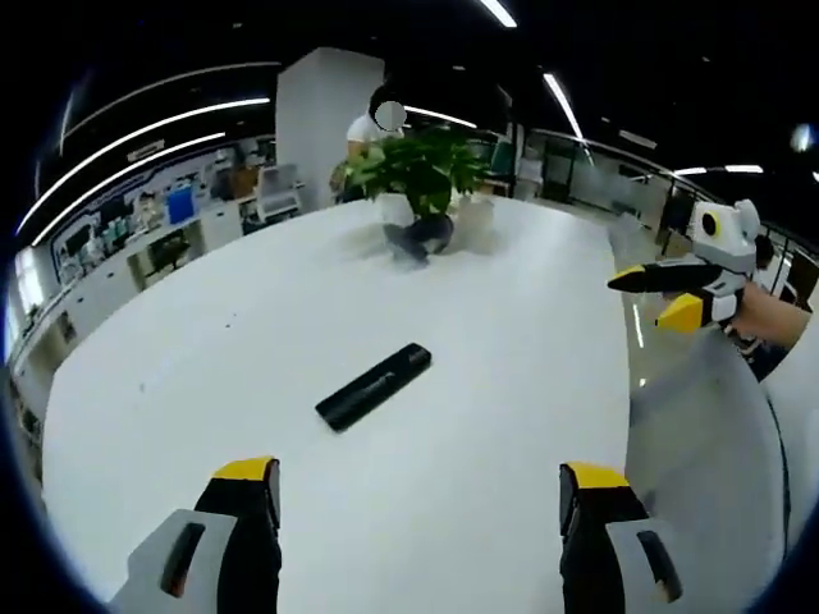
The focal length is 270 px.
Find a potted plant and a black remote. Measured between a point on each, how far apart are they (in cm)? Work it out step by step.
Potted plant: pixel (411, 175), depth ≈ 55.6 cm
Black remote: pixel (367, 390), depth ≈ 28.4 cm
Difference across the image ≈ 42.3 cm
Depth difference = 55.6 - 28.4 = 27.2 cm
Distance = √(difference across the image² + depth difference²) = √(42.3² + 27.2²) = 50.3 cm
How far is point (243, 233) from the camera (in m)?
1.996
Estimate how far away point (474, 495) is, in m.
0.204
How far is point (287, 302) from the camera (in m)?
0.446
